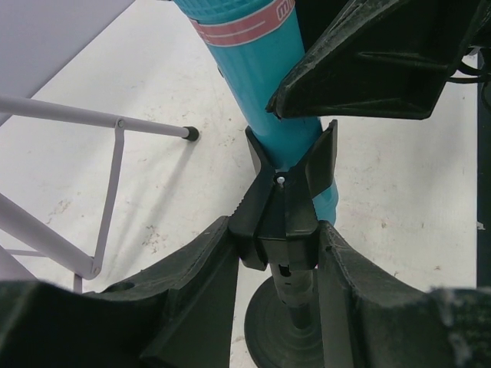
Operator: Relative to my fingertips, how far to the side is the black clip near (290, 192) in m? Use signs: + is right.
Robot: 0.006
